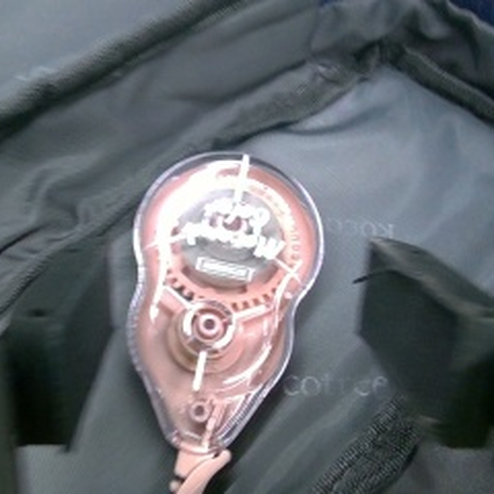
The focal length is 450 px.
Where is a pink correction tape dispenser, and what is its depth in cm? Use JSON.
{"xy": [227, 243], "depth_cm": 12.0}
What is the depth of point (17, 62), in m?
0.13
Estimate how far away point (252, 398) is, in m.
0.11
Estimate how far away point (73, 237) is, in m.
0.13
